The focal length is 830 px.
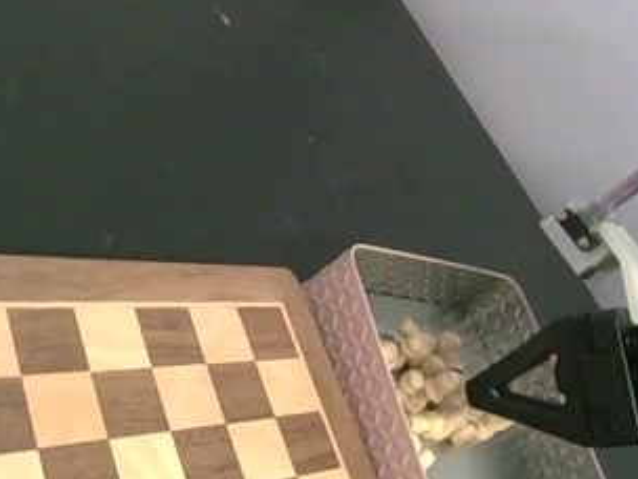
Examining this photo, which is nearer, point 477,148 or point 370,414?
point 370,414

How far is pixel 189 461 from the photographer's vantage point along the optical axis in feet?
1.132

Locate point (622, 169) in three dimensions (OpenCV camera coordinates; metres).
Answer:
(0.290, -0.067, 0.794)

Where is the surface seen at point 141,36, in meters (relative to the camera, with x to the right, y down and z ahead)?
(-0.114, -0.130, 0.526)

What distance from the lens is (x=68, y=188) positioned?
1.359 ft

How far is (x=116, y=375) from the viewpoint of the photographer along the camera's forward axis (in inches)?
13.54

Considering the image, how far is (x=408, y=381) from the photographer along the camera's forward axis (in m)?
0.477

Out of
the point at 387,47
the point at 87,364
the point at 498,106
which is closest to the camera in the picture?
the point at 87,364

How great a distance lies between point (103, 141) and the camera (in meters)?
0.450

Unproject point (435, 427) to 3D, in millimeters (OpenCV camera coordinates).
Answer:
(67, 109, 481)

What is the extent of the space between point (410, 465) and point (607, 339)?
0.114 m

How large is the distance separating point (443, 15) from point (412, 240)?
1.243 feet

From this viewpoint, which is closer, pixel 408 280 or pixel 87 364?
pixel 87 364

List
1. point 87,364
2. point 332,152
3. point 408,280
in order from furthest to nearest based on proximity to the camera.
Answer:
point 332,152
point 408,280
point 87,364

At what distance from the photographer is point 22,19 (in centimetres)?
45.9

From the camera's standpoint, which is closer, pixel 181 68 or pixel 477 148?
pixel 181 68

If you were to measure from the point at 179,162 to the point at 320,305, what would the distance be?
4.67 inches

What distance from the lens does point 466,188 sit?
2.375ft

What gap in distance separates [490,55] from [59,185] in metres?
0.575

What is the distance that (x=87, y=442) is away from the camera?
0.318m

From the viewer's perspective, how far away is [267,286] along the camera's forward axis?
438mm

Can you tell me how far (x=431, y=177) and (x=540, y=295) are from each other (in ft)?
0.455

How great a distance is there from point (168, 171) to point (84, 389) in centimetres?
17.5
